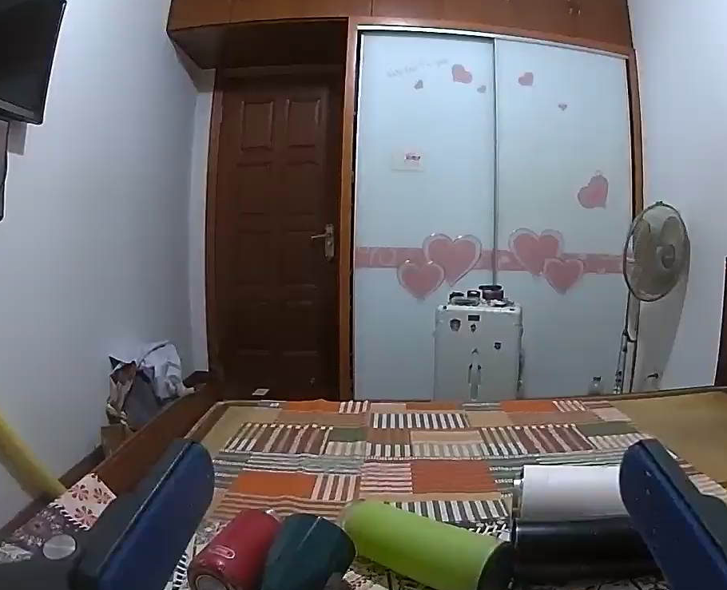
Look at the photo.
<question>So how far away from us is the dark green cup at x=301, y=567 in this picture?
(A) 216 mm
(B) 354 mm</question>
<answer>B</answer>
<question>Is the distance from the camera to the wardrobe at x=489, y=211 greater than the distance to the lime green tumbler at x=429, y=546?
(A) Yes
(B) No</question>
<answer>A</answer>
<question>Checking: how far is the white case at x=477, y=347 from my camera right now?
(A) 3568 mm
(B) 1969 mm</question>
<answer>B</answer>
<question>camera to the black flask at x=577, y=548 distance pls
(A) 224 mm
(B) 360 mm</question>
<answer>B</answer>
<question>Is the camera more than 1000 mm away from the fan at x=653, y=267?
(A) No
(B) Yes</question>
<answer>B</answer>
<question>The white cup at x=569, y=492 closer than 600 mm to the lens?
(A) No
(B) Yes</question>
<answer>B</answer>
